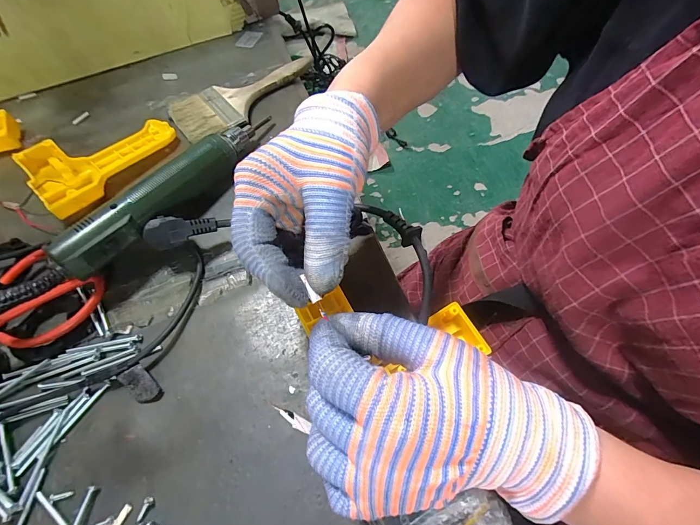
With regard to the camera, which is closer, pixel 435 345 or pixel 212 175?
pixel 435 345

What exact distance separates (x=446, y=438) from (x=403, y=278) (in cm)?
38.8

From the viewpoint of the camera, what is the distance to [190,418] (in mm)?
250

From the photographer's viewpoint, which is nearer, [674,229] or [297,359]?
[674,229]

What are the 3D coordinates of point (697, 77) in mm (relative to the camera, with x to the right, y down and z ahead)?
(145, -78, 141)

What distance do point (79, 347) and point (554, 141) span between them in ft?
1.284

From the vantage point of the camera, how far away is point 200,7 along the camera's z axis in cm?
47.9

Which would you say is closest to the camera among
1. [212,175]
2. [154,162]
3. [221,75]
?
[212,175]

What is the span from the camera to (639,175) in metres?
0.160

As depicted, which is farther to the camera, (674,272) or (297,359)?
(297,359)

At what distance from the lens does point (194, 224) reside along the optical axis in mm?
296

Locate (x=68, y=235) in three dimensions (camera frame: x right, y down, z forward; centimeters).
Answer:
(-23.0, -2.2, 27.7)

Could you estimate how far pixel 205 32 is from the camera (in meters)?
0.507

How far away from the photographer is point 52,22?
0.440 m

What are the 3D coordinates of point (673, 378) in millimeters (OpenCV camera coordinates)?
(179, 64, 187)

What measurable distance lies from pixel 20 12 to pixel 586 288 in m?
0.679

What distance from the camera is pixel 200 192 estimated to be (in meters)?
0.346

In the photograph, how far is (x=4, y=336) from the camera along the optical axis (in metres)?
0.278

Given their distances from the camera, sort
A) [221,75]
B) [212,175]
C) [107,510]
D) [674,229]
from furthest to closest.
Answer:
1. [221,75]
2. [212,175]
3. [107,510]
4. [674,229]

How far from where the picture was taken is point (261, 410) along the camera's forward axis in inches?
9.73

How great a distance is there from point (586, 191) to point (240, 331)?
258mm

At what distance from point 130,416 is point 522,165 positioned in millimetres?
1454

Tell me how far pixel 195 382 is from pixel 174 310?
69 mm
